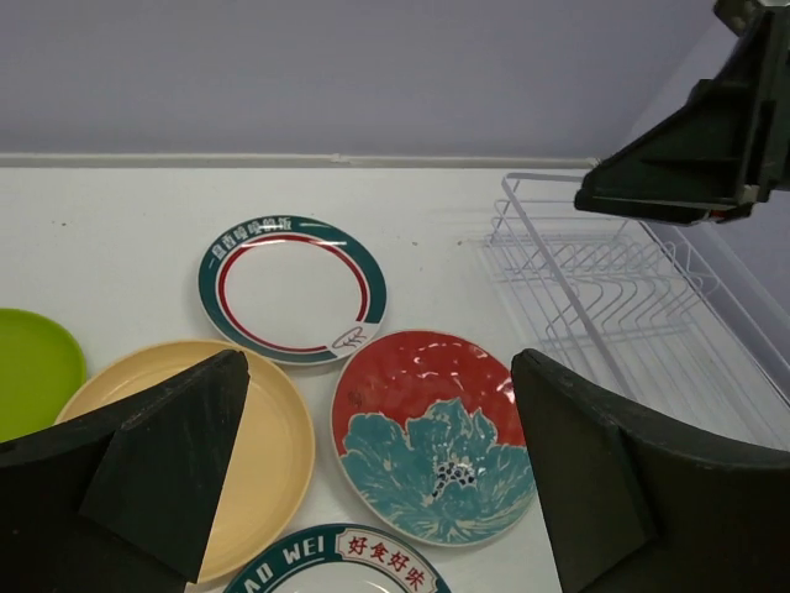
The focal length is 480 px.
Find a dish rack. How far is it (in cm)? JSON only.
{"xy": [607, 297], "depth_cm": 68.0}
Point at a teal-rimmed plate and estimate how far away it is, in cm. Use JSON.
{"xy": [291, 289], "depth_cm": 52.4}
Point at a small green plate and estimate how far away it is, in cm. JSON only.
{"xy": [42, 361], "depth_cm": 39.8}
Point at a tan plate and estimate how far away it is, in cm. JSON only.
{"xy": [269, 470], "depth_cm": 40.1}
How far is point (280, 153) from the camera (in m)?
0.68
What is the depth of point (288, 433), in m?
0.42
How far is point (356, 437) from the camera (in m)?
0.43
